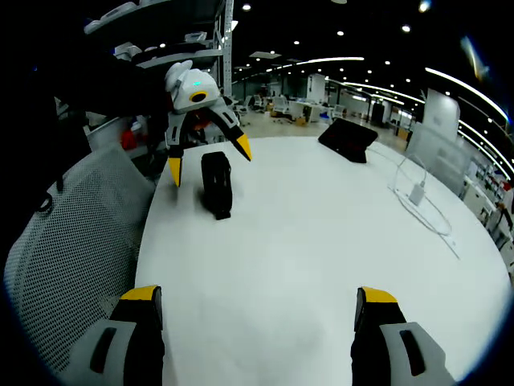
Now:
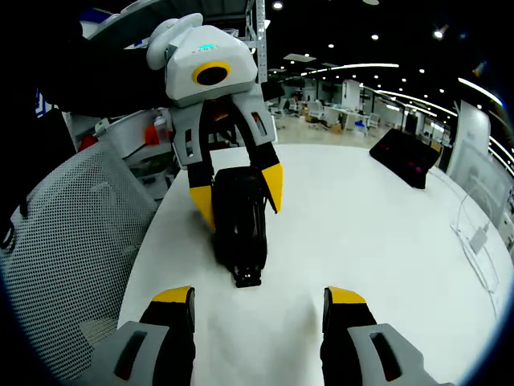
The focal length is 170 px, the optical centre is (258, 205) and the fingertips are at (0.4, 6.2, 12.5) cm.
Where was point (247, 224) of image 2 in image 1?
[223, 178]
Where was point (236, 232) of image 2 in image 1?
[215, 182]
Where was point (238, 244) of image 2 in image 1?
[215, 192]
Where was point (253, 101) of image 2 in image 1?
[221, 107]
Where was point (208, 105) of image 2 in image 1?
[191, 113]
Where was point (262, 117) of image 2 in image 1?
[229, 115]
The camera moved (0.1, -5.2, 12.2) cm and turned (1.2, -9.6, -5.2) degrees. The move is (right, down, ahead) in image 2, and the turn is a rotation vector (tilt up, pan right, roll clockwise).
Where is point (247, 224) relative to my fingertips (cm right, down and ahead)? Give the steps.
Match in image 1: (223, 178)
Lens distortion: small
Without the rotation = (223, 178) rotated by (-1.2, 9.6, 5.2) degrees = (254, 180)
Shift in y = 180 − 224 = -44 px
Pixels from centre = 180 − 205 = -25 px
Depth = (focal length × move down − pixels from centre × move ahead) / shift = (170 × (-5.2) − (-25) × 12.2) / (-44) = (-884 − (-305)) / (-44) = -579 / (-44) = 13.2 cm
Right of the camera = (x − centre x) × depth / focal length = (247 − 258) × 13.2 / 170 = -0.9 cm
Down from the camera = (y − centre y) × depth / focal length = (224 − 205) × 13.2 / 170 = 1.5 cm
Offset = (right, down, depth) − fingertips = (-0.9, 1.5, 13.2) − (0.4, 6.2, 12.5) = (-1.3, -4.7, 0.7) cm
If I closed now, would that point be between the fingertips? no
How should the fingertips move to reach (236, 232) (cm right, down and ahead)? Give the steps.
Match in image 1: (215, 182)
Lens distortion: small
Without the rotation = (215, 182) rotated by (-1.2, 9.6, 5.2) degrees = (246, 184)
Shift in y = 184 − 232 = -48 px
Pixels from centre = 184 − 205 = -21 px
Depth = (focal length × move down − pixels from centre × move ahead) / shift = (170 × (-5.2) − (-21) × 12.2) / (-48) = (-884 − (-256.2)) / (-48) = -627.8 / (-48) = 13.1 cm
Right of the camera ≈ -1.8 cm
Down from the camera ≈ 2.2 cm
Offset = (right, down, depth) − fingertips = (-1.8, 2.2, 13.1) − (0.4, 6.2, 12.5) = (-2.2, -4.0, 0.6) cm
If I closed now, would that point be between the fingertips? no
